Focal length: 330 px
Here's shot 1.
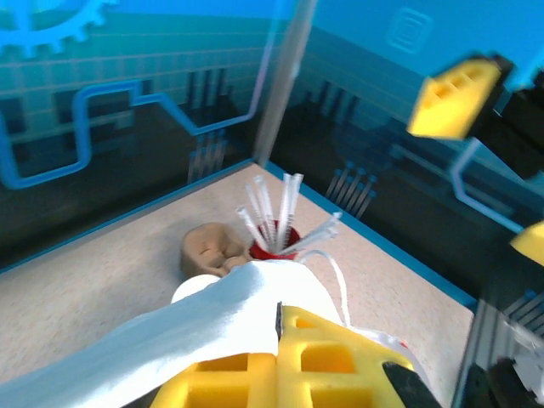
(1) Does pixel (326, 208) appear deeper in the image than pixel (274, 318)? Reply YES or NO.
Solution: YES.
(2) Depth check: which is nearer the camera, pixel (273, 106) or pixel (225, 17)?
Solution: Pixel (225, 17).
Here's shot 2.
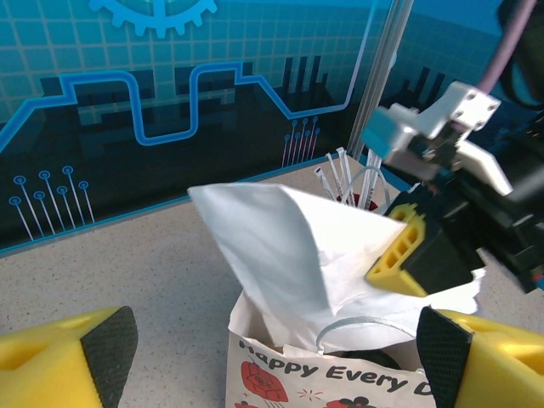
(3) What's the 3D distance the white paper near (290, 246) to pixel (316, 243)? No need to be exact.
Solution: Around 3 cm.
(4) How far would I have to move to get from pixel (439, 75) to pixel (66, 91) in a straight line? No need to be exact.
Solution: Around 81 cm.
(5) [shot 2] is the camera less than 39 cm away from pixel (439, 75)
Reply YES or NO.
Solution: NO.
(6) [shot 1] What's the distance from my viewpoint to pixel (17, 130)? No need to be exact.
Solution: Around 47 cm.
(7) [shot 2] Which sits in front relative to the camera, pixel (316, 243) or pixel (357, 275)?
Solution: Pixel (316, 243).
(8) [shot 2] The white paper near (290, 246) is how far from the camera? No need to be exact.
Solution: Around 23 cm.
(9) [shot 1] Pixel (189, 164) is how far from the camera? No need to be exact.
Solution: Around 83 cm.
